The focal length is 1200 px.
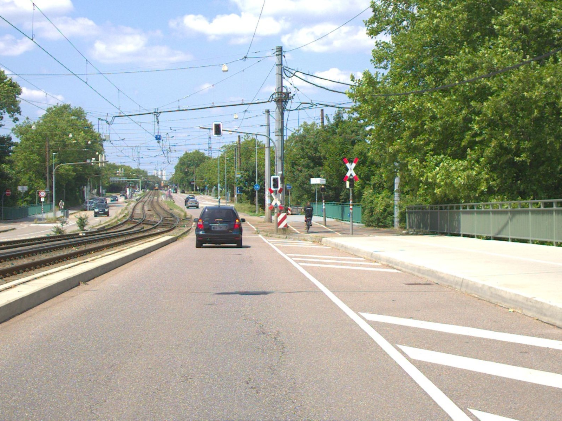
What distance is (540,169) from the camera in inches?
1790

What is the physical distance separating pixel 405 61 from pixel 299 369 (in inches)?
1584

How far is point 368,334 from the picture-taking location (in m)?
13.4

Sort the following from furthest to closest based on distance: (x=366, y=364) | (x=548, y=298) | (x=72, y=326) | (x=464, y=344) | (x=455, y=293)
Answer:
(x=455, y=293) > (x=548, y=298) > (x=72, y=326) > (x=464, y=344) > (x=366, y=364)

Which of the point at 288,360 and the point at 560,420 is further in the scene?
the point at 288,360

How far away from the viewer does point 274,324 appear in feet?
46.8

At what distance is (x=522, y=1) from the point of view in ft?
155

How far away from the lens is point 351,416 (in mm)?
8256

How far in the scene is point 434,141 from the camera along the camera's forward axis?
46.8m

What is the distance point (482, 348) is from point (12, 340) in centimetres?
482

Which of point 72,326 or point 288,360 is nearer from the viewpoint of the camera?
point 288,360

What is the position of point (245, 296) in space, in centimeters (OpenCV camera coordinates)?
(-55, 131, 1851)

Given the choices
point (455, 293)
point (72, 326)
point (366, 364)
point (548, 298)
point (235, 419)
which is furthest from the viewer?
point (455, 293)

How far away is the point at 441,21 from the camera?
156ft

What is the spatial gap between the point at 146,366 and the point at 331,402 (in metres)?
2.36

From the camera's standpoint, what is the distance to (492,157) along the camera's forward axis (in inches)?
1768

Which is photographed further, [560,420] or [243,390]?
[243,390]

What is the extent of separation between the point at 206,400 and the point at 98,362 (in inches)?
89.3

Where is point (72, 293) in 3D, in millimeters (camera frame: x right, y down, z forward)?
(-3278, 1299, 18904)

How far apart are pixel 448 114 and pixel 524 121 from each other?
3012 millimetres

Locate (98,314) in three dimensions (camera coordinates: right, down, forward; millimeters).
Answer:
(-2338, 1321, 15396)

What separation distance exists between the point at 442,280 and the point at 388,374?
41.2 ft

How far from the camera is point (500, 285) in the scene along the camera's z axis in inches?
710
